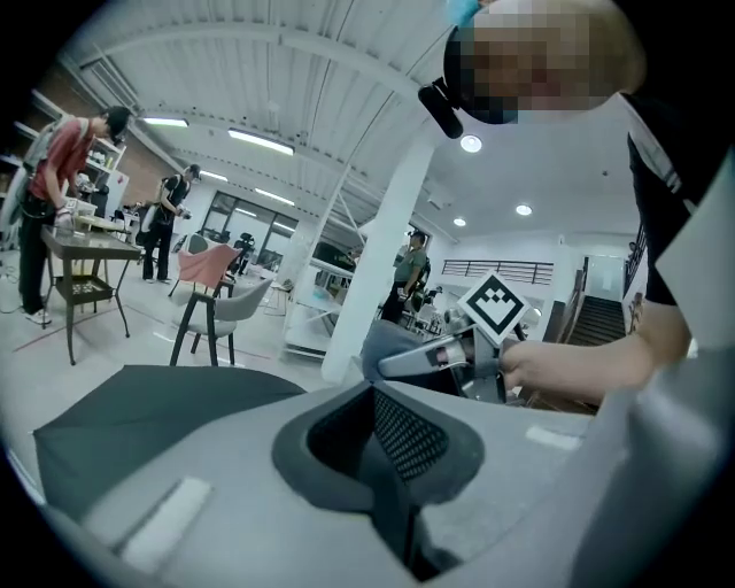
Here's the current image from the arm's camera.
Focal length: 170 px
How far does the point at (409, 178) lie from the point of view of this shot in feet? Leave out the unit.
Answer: 5.0
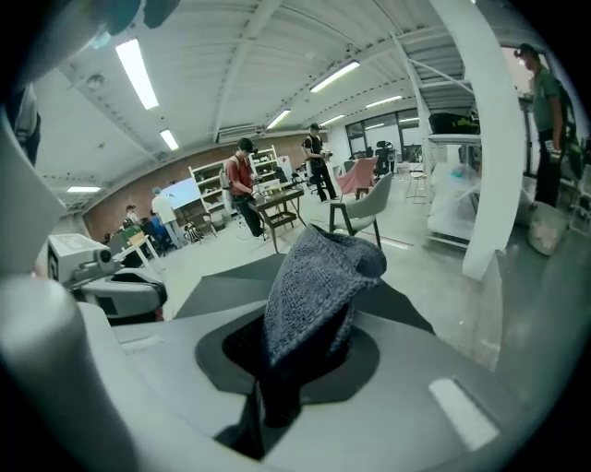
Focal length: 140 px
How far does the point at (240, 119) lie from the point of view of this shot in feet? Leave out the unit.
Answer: 11.1
